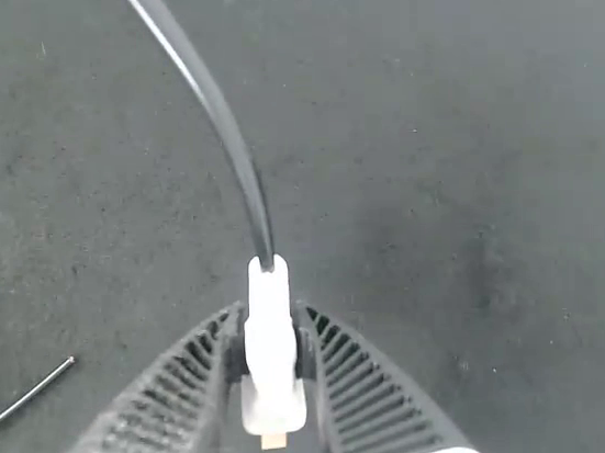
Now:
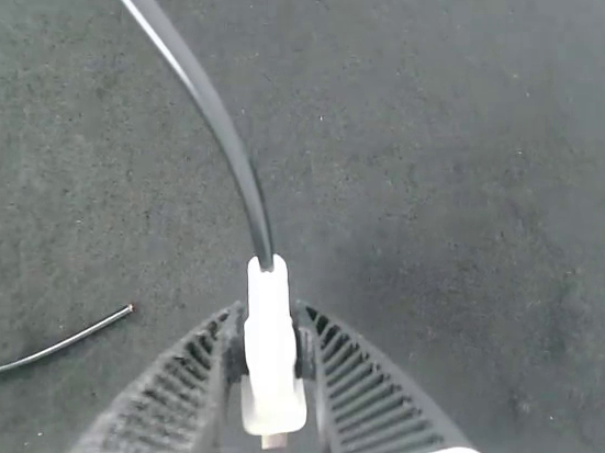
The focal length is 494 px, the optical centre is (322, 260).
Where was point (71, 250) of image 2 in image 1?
[8, 318]
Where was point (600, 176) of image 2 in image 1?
[498, 134]
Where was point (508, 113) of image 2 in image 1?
[400, 96]
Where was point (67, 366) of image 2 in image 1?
[25, 427]
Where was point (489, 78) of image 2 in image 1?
[374, 68]
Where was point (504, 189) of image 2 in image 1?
[409, 167]
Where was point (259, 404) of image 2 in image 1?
moved
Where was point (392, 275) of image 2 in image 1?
[319, 272]
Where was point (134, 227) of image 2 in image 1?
[63, 283]
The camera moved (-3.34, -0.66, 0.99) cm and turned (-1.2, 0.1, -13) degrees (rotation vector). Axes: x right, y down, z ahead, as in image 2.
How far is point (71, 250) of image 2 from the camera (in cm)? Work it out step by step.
In image 1: (8, 318)
Lens distortion: small
With the camera's turn undone = (8, 318) rotated by (1.2, -0.1, 13) degrees = (3, 236)
Disparity in x = 3 - 71 = -68 px
Pixels from centre = 3 - 322 = -319 px
Depth = (focal length * move right - pixels from centre * move ahead) / disparity = (494 * (-3.34) - (-319) * 0.99) / (-68) = (-1649.96 - (-315.81)) / (-68) = -1334.15 / (-68) = 19.6 cm
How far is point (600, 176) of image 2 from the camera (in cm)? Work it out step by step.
In image 1: (498, 134)
Lens distortion: small
With the camera's turn undone = (498, 134) rotated by (1.2, -0.1, 13) degrees = (523, 166)
Disparity in x = 523 - 600 = -77 px
Pixels from centre = 523 - 322 = 201 px
Depth = (focal length * move right - pixels from centre * move ahead) / disparity = (494 * (-3.34) - 201 * 0.99) / (-77) = (-1649.96 - 198.99) / (-77) = -1848.95 / (-77) = 24.0 cm
